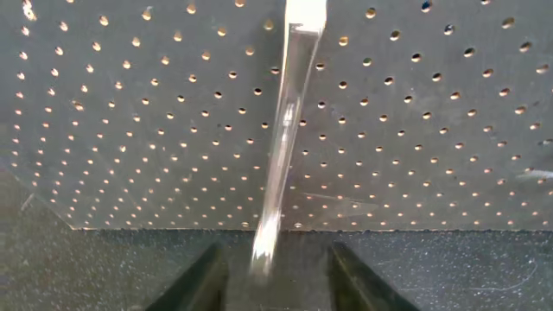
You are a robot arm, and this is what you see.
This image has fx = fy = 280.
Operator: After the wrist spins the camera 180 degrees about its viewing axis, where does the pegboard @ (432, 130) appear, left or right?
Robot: left
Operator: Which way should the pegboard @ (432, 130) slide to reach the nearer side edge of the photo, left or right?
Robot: right
